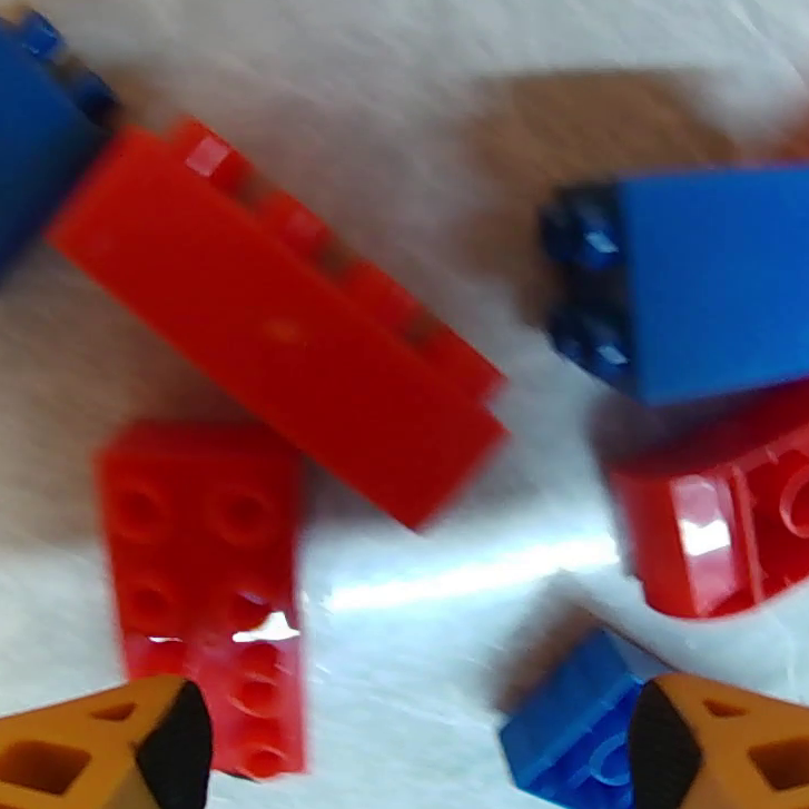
To point my fingers straight at the blue lego located at (x=703, y=284), up or down in my image? Tell me briefly.
It's up.
How far apart sideways are the gripper tips and the blue lego located at (x=703, y=284), and in what direction? Measure in centimeters. Tell me briefly.
4.8 cm right, more or less.
How far in front of the tool tip does the blue lego located at (x=703, y=284) sit along the tool axis, ignoring sideways offset? Measure in centimeters. Tell me briefly.
2.7 cm ahead.
